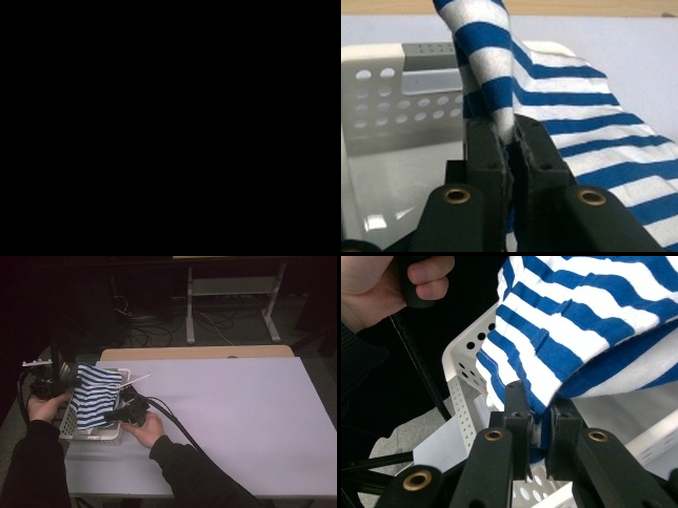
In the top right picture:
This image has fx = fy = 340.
Out of pixel column 577, row 241 and the basket @ column 376, row 114, the one further from the camera is the basket @ column 376, row 114.
The segment joining pixel column 590, row 210 and the basket @ column 376, row 114 has a length of 0.182 m.
Pixel column 477, row 105 is at a depth of 0.124 m.
Out of pixel column 352, row 128 and pixel column 590, row 210, closest to the camera is pixel column 590, row 210.
Pixel column 574, row 25 is more remote from the camera than pixel column 425, row 89 by 0.208 m.
The range from the camera to pixel column 432, row 154 is 0.247 m.
